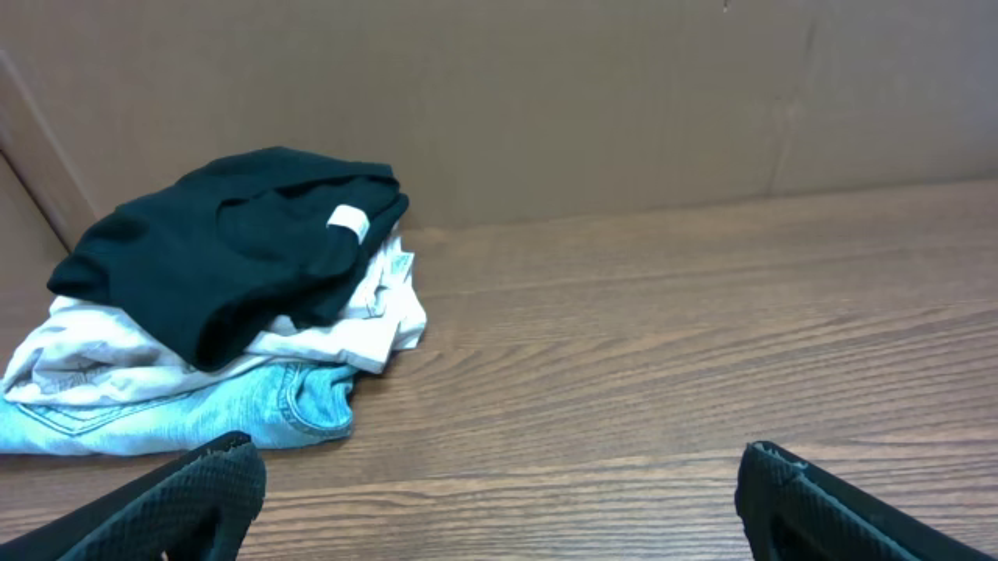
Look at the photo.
The straight-line distance between the gripper tips and the white tag seen at x=348, y=217 is 13 inches.
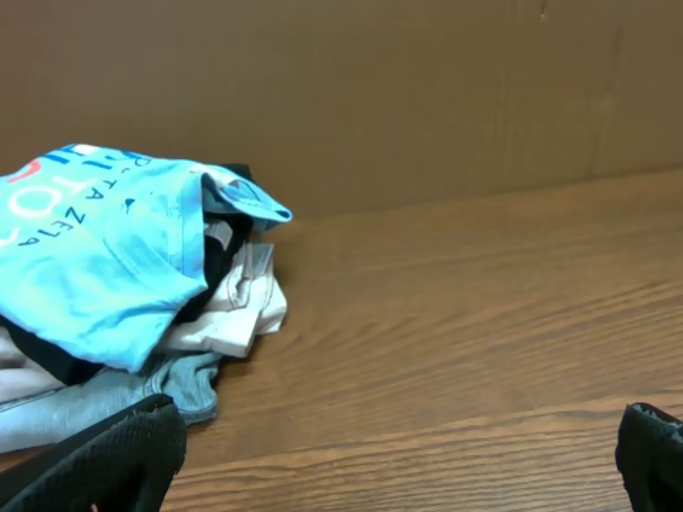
The straight-line distance between the gripper tips and the blue T-shirt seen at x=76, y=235 is 14 inches.
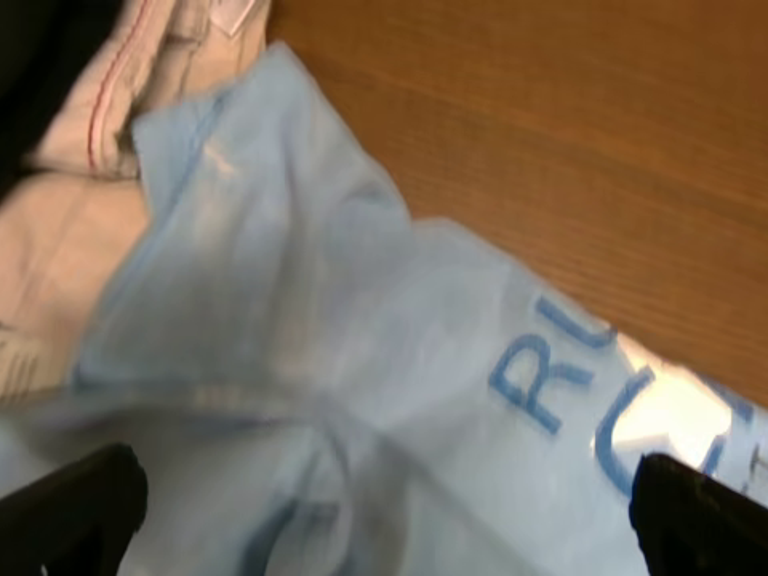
The straight-line distance between the gripper tips and the white tag seen at x=15, y=367 is 4 inches.
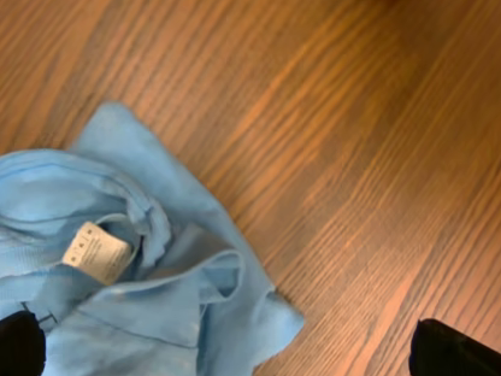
The straight-line distance between the gripper tips and the white tag seen at x=99, y=253 is 5 inches.
